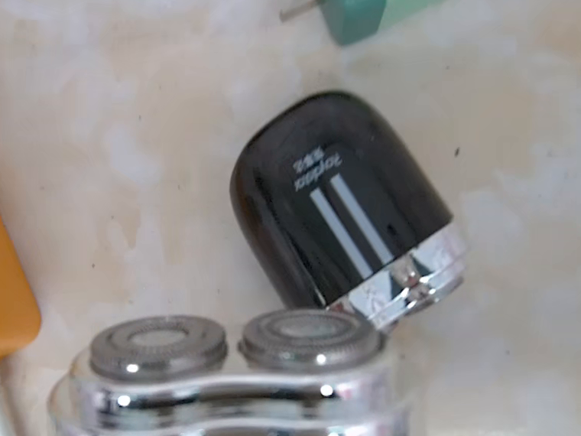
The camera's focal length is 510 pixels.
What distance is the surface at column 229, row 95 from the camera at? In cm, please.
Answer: about 19.4 centimetres
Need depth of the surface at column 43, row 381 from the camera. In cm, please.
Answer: about 17.9 centimetres
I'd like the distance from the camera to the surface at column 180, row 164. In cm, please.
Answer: about 19.1 centimetres
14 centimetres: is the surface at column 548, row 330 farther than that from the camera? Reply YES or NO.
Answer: YES
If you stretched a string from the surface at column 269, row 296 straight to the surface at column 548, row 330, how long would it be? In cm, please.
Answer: about 9.5 centimetres
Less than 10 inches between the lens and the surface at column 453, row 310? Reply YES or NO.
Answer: YES
